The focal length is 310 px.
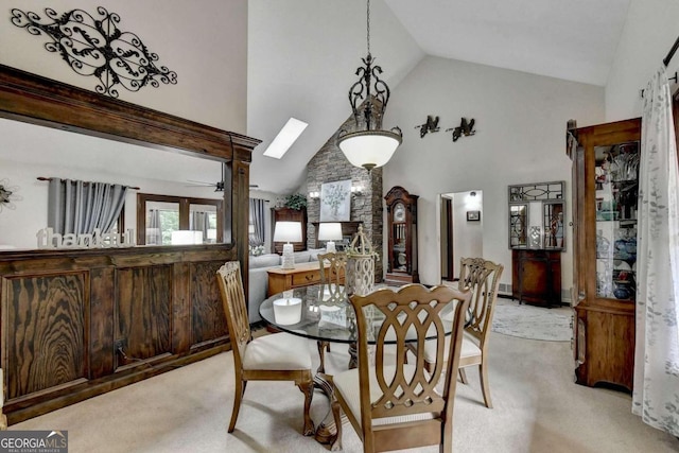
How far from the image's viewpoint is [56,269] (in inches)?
84.1

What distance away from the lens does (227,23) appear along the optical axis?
10.3 ft

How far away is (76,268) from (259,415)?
1.67 m

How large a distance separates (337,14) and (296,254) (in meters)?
3.66

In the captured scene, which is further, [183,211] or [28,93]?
[183,211]

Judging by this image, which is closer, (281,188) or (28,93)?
(28,93)

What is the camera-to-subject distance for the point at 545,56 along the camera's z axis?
4.02 meters

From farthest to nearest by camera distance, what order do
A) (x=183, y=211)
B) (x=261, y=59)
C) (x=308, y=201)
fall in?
(x=308, y=201), (x=183, y=211), (x=261, y=59)

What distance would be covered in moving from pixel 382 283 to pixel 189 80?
5345mm

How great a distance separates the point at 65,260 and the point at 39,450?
1.14 metres

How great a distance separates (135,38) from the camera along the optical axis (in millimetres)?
2463

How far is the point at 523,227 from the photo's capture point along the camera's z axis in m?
5.30

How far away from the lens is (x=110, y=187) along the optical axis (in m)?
5.47

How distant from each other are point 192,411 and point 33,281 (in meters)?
1.37

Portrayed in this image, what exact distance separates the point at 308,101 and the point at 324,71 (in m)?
0.66

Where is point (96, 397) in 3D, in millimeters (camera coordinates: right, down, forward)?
(-1807, 1267, 2293)

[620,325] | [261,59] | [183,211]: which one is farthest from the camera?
[183,211]

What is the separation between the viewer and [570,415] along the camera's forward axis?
203 centimetres

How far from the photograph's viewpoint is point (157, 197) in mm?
6289

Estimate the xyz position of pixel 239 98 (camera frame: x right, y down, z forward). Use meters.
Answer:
(-1.07, -1.37, 3.29)

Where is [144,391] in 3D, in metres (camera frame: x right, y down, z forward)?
(-1.50, 1.27, 2.37)

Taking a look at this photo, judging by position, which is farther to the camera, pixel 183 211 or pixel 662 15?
pixel 183 211

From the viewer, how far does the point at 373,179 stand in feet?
22.9
